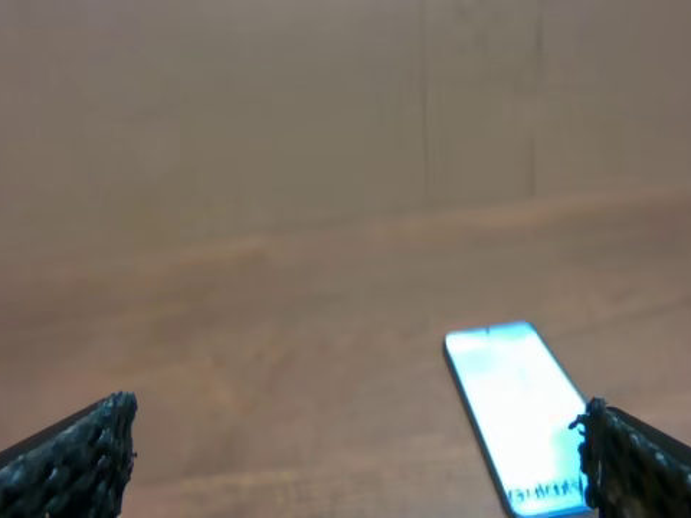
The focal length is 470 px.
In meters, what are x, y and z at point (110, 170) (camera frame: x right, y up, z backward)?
(-0.290, 0.109, -0.588)

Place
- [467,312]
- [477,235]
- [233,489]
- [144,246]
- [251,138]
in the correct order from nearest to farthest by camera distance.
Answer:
[233,489], [467,312], [477,235], [251,138], [144,246]

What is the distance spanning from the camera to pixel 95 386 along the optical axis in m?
0.392

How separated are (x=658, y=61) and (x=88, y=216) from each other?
0.754 metres

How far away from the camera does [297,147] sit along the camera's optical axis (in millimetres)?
590

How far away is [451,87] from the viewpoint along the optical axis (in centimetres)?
57.2

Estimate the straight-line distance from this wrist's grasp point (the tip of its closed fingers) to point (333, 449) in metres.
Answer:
0.229

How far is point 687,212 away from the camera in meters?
0.532

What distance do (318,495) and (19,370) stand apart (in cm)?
31.4

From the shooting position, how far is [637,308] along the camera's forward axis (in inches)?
15.31

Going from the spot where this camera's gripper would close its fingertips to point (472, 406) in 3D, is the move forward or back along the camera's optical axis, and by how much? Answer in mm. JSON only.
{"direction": "forward", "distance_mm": 216}

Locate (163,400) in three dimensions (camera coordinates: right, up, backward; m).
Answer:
(-0.141, -0.110, -0.367)

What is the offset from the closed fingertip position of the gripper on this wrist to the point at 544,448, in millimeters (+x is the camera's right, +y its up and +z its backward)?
(116, -80, -179)

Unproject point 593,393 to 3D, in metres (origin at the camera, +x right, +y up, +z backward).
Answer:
(0.172, -0.093, -0.315)

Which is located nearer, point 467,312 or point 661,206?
point 467,312

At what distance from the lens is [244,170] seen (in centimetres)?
59.8

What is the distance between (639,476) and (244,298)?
437 mm

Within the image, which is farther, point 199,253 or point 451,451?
point 199,253

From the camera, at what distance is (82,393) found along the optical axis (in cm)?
38.7

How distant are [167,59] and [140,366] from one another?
1.138ft

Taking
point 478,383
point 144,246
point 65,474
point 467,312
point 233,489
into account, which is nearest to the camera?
point 65,474

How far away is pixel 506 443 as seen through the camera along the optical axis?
11.07 inches

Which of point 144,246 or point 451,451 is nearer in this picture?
point 451,451

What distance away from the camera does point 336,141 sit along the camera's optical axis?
1.937ft

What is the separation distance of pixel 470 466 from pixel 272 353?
19.0 cm

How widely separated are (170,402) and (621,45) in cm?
64.0

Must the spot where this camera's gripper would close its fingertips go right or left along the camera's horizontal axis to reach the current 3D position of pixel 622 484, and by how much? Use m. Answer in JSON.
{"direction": "right", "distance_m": 0.047}
